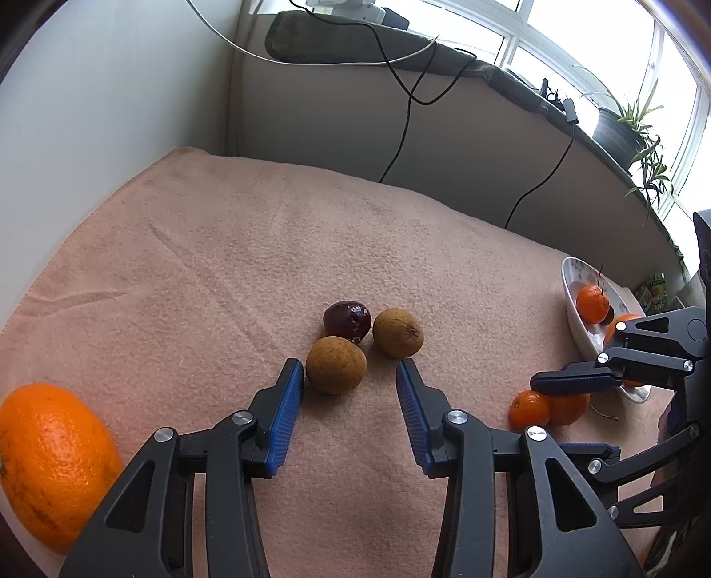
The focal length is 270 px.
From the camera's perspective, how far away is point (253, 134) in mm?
356

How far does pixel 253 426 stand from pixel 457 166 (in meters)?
0.422

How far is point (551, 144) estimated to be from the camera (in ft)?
1.002

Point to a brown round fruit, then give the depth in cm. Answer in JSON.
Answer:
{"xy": [336, 364], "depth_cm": 11.0}

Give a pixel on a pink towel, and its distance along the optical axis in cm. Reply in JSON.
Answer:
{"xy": [221, 266], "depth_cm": 15.3}

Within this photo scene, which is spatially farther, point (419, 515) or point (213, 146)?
point (213, 146)

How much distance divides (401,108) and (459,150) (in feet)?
0.350

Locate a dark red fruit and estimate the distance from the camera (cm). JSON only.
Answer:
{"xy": [347, 318], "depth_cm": 13.4}

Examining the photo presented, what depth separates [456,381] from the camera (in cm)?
14.0

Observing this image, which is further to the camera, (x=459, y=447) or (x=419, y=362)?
(x=419, y=362)

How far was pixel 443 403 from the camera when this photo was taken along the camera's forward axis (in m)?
0.086

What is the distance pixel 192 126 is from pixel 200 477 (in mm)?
366

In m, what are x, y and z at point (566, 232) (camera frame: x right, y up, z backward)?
(0.444, 0.130, -0.420)

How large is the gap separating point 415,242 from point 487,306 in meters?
0.076

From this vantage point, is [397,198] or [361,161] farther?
[361,161]

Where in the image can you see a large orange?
[48,463]

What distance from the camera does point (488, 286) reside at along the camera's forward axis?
20.2 centimetres

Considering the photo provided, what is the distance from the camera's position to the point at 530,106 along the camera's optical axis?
0.889 ft

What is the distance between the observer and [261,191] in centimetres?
21.3

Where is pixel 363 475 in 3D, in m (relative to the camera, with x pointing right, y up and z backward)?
(0.006, -0.076, -0.098)

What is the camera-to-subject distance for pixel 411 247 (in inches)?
8.09
